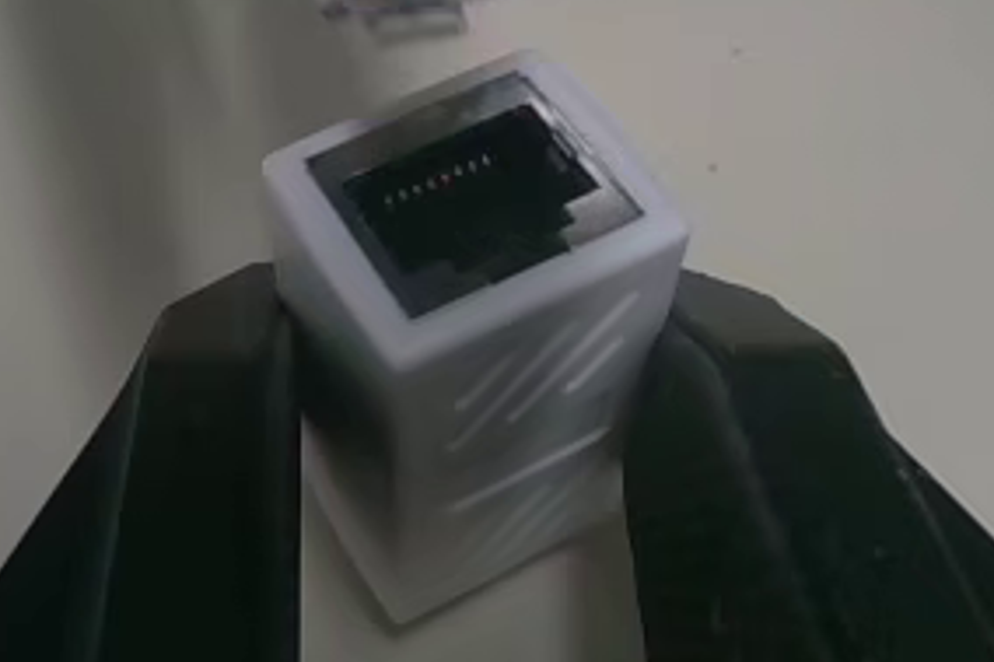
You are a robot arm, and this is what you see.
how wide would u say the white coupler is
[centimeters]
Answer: approx. 2.3 centimetres
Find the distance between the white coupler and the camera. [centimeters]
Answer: approx. 7.7 centimetres
